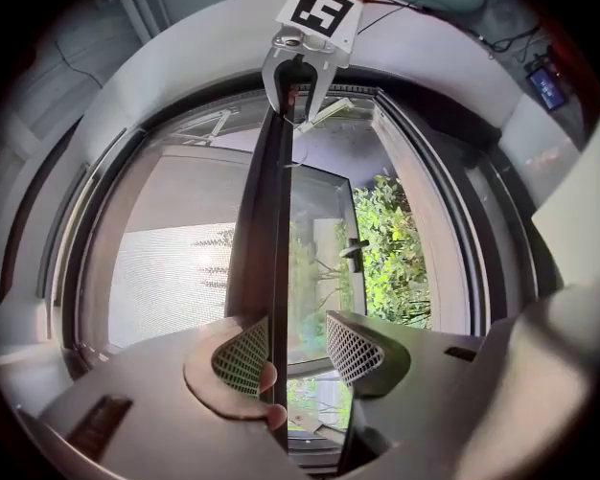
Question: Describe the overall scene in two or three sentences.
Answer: A wide-angle camera looks past a gripper's jaws towards a window with a dark frame and an open pane. Leafy green plants are visible outside in bright daylight. A clamp-like metal part with a black-and-white marker is at the top of the view.

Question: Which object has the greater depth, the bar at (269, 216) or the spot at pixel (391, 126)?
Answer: The spot at pixel (391, 126)

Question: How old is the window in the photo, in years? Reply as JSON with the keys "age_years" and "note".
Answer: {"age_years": null, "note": "The window's age can't be told from the photo."}

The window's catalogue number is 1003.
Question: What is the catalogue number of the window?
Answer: The window's catalogue number is 1003.

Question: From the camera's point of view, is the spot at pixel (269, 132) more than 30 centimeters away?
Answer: No

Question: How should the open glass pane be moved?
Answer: Slowly, by its handle or frame.

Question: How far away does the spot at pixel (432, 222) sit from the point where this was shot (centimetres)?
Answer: 20.3 centimeters

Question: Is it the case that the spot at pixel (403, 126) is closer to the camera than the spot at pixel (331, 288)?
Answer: Yes

